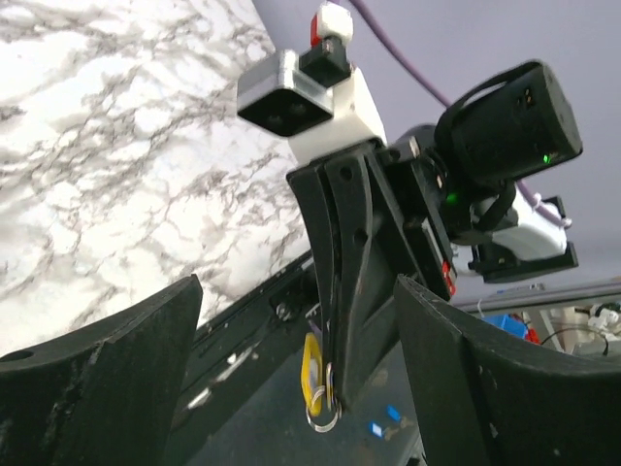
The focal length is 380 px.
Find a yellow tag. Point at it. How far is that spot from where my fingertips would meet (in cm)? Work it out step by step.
Where the fingertips would meet: at (296, 285), depth ≈ 14.9 cm
Yellow tag: at (311, 359), depth ≈ 19.2 cm
Ahead = object depth − fingertip depth = 19.2 − 14.9 = 4.3 cm
Right of the fingertips ≈ 0.6 cm
Down from the fingertips ≈ 4.3 cm
Distance = √(ahead² + right² + down²) = √(4.3² + 0.6² + 4.3²) = 6.1 cm
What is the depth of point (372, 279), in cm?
20.3
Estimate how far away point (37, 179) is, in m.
0.49
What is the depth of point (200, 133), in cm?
68.7
